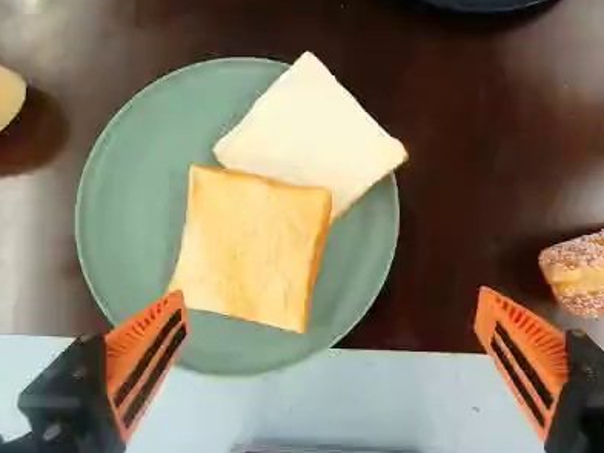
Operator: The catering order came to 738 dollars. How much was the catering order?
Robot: 738 dollars
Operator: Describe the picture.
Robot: Two slices of bread lie on a green plate on a dark brown surface, with orange and black gripper fingers at the lower edges and a sugary-looking pastry at the right.
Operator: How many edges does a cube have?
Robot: A cube has 12 edges.
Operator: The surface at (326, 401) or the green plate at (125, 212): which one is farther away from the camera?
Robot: surface at (326, 401)
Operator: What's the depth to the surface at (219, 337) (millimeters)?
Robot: 281
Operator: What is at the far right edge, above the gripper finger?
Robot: It looks like a pastry with a white, sugary coating.
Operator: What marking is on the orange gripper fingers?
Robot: Black stripes
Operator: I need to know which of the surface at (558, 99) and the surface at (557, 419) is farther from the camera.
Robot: surface at (558, 99)
